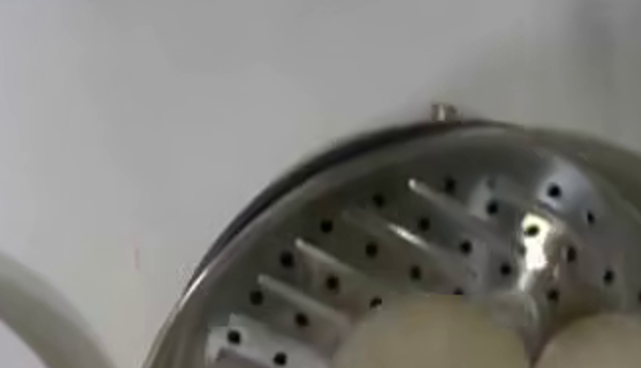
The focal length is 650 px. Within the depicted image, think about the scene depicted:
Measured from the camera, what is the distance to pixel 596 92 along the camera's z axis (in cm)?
45.5

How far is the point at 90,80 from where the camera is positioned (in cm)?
44.4

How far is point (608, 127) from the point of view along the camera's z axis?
0.457m

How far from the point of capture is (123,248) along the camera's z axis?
17.85 inches

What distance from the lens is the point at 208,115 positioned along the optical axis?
1.472 feet

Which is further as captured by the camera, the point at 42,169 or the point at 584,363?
the point at 42,169

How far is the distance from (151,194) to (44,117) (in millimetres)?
80

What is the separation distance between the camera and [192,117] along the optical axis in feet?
1.472

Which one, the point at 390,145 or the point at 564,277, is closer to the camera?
the point at 390,145

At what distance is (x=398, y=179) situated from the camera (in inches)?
12.18

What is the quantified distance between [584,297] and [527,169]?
0.077m

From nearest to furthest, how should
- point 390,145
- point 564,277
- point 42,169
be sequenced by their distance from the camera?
1. point 390,145
2. point 564,277
3. point 42,169

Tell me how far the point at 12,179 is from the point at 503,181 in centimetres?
31.6

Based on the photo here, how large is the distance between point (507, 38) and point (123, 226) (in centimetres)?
29.2

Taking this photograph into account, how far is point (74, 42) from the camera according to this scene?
0.442m

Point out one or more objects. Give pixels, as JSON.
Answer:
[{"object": "perforated tray", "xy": [361, 258]}]

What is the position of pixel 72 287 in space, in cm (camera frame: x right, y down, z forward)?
(-16.5, 7.1, 45.4)

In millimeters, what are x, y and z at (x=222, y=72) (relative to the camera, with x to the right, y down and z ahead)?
(-62, -72, 447)
